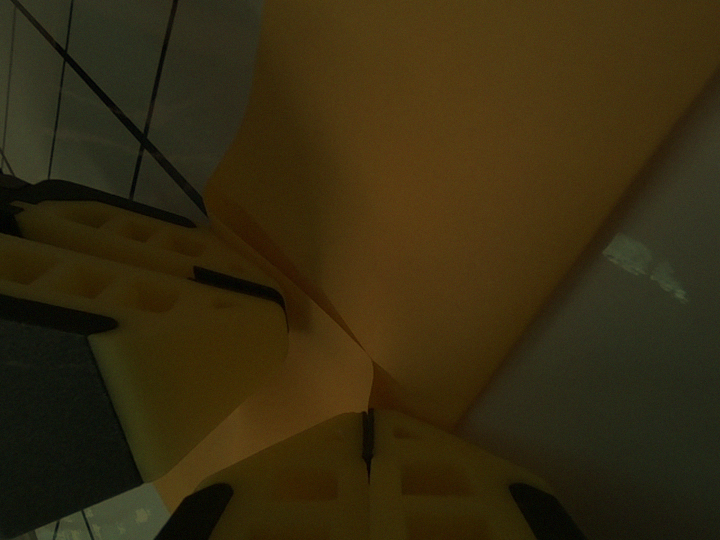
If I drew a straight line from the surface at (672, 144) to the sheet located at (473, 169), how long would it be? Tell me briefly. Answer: Best guess: 1.2 in.
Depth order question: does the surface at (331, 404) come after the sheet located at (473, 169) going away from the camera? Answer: Yes.
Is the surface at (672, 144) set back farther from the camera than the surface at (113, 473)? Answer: No.
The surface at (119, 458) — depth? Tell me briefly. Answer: Looks like 3.3 in.
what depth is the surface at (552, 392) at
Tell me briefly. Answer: Close to 2.9 in.
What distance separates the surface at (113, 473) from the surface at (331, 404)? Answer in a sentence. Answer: It comes to 1.9 in.
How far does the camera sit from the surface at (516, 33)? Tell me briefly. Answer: Looks like 2.9 in.
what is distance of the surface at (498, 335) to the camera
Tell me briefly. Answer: Around 3.1 in.
